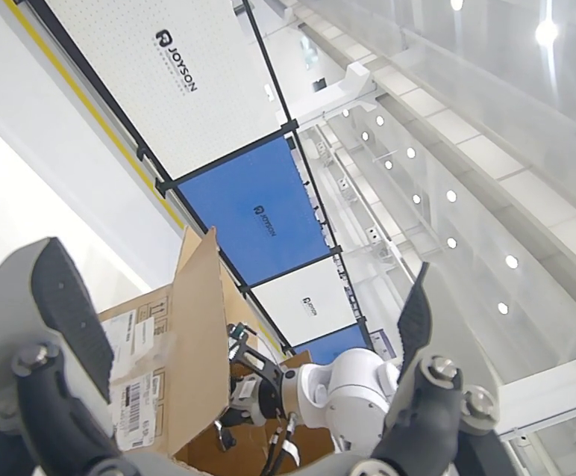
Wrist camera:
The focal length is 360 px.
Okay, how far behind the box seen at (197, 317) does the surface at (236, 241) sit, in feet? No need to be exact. 10
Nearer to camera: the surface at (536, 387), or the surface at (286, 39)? surface at (536, 387)
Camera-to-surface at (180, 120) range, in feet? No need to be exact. 8
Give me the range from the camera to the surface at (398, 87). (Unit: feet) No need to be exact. 22
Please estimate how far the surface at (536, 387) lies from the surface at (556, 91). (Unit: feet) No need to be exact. 12
